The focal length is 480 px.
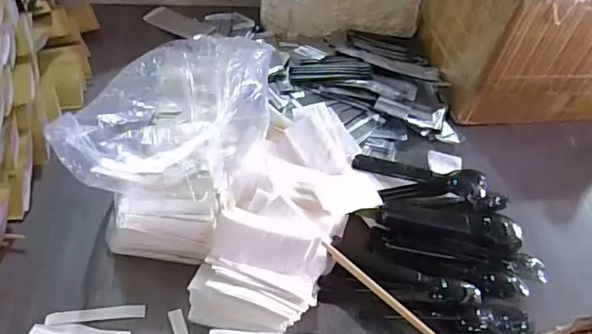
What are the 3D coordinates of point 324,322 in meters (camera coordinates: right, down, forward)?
(0.030, 0.160, 0.489)

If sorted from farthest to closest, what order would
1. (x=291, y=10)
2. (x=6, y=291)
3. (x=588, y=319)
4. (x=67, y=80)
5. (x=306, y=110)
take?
(x=291, y=10) > (x=67, y=80) > (x=306, y=110) > (x=6, y=291) > (x=588, y=319)

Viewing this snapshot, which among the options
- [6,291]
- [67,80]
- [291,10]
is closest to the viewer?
[6,291]

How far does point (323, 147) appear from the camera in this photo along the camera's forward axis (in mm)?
561

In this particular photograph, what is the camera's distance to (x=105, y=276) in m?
0.50

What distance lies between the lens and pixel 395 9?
2.560 feet

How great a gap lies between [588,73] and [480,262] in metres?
0.34

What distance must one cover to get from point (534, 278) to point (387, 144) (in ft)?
0.81

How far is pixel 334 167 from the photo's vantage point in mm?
565

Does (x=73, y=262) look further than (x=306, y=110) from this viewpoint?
No

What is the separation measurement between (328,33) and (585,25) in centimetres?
37.6

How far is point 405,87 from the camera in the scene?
68.0 cm

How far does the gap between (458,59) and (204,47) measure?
1.171 ft

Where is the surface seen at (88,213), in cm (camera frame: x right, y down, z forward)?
(-22.8, 5.1, 53.0)

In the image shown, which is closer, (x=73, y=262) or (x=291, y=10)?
(x=73, y=262)

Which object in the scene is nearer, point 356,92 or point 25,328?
point 25,328

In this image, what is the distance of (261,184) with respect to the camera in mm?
497

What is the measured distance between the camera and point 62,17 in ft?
2.35

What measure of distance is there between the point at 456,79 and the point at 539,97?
0.398 ft

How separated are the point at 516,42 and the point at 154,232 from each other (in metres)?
0.49

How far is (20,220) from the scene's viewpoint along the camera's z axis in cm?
52.8

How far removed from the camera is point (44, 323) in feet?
1.51

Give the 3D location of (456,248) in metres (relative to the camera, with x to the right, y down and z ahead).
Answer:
(0.184, 0.093, 0.540)
